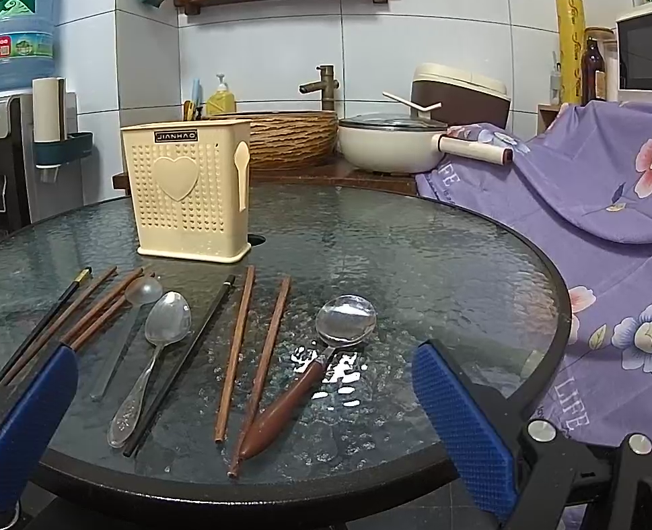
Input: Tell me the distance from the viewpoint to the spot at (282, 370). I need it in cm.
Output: 28.0 cm
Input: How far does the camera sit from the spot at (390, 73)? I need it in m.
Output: 1.260 m
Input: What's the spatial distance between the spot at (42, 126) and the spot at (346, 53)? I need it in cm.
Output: 96.5 cm
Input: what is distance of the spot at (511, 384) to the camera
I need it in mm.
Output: 265 mm
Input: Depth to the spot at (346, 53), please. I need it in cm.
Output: 125.0 cm
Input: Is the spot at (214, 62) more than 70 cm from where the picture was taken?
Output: Yes
